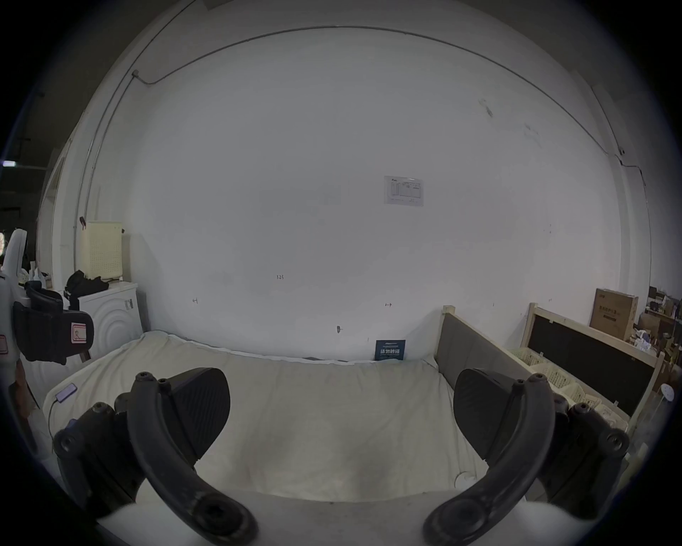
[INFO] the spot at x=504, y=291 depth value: 107.3 centimetres
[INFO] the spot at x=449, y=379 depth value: 79.7 centimetres
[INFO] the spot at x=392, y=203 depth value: 103.6 centimetres
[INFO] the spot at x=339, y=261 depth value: 107.9 centimetres
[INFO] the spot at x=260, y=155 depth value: 101.2 centimetres
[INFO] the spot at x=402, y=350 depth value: 112.3 centimetres
